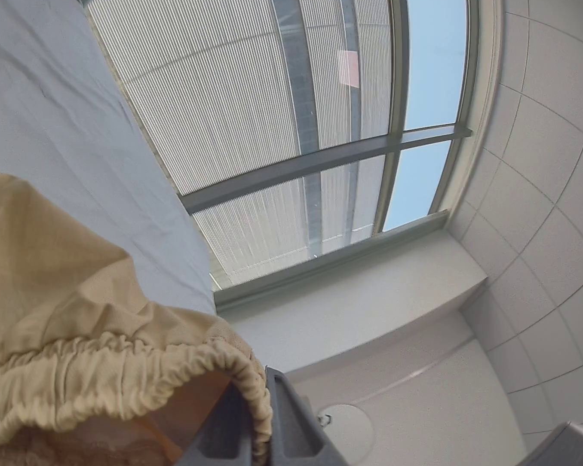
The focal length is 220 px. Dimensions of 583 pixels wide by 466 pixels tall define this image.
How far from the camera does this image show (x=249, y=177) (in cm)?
144.6

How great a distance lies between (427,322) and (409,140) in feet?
6.10

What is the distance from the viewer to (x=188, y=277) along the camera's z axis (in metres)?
0.93

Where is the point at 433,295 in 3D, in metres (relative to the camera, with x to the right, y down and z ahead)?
(1.406, 0.575, 1.974)

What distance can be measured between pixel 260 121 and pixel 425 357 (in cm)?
281.2

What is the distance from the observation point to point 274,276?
1.98 m

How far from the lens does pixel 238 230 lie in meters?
1.66

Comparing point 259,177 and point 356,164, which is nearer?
point 259,177

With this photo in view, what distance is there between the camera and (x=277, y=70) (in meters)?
1.11

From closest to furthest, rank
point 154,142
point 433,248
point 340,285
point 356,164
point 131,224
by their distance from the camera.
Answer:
point 131,224 < point 154,142 < point 356,164 < point 340,285 < point 433,248

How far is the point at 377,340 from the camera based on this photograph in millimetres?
1862

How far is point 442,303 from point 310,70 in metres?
2.22

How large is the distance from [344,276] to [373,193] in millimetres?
821

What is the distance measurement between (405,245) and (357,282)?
734 mm

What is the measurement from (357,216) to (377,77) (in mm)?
1194

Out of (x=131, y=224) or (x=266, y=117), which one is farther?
(x=266, y=117)

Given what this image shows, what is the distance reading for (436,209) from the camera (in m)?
2.50

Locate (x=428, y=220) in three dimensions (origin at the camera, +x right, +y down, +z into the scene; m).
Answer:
(1.541, -0.158, 2.354)

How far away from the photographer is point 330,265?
2.12 metres

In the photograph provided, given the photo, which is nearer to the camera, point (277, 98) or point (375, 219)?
point (277, 98)

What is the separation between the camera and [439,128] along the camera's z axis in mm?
1786

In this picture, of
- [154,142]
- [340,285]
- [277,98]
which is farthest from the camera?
[340,285]

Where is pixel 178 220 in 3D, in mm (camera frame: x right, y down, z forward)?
(-588, -77, 1070)
